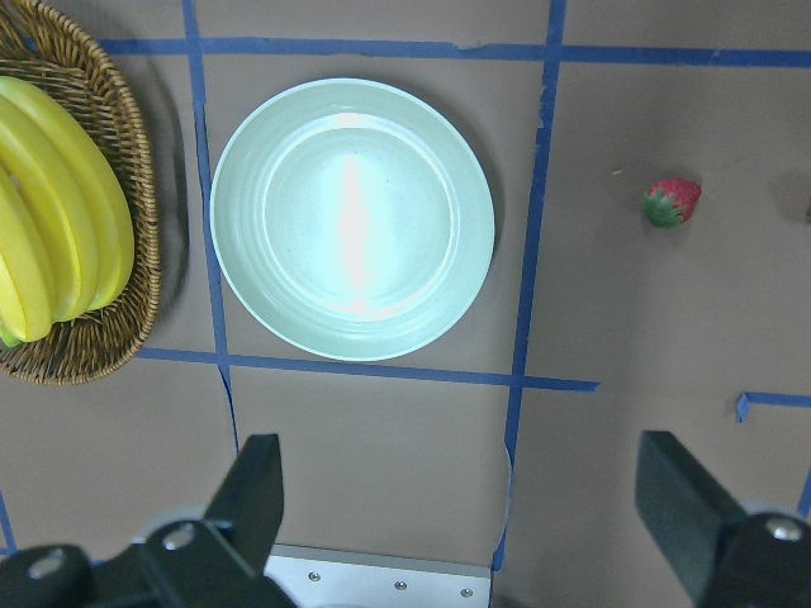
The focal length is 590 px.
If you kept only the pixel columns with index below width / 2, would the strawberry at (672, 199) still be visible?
No

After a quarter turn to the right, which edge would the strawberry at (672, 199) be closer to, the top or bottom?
Bottom

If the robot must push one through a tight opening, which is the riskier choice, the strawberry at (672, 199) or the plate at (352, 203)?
The plate

